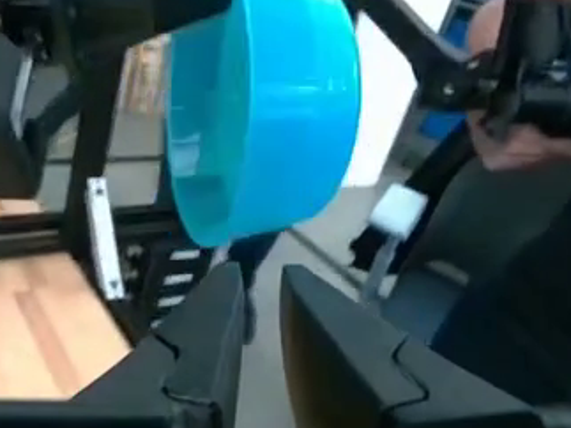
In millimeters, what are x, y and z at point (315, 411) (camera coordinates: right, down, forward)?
(4, 28, 85)

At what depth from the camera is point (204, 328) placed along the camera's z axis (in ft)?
0.249

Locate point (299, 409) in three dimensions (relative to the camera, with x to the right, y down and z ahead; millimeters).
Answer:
(2, 30, 92)

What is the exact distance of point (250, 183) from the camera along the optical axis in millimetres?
195

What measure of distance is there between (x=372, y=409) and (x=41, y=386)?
21.97 inches

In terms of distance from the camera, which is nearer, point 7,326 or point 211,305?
point 211,305

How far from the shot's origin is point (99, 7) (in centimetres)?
23.0

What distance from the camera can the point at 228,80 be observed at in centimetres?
26.4

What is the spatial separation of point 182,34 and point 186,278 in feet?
2.180

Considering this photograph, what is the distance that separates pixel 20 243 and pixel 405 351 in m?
0.728

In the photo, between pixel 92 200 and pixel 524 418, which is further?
pixel 92 200

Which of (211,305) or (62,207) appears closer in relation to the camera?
(211,305)

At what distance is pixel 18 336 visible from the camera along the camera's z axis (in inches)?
23.08

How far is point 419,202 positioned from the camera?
4.738ft

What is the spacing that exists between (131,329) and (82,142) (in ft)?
0.774

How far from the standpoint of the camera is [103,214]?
27.76 inches

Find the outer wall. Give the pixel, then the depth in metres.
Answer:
(303, 85), 0.194 metres

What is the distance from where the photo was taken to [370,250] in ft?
4.924
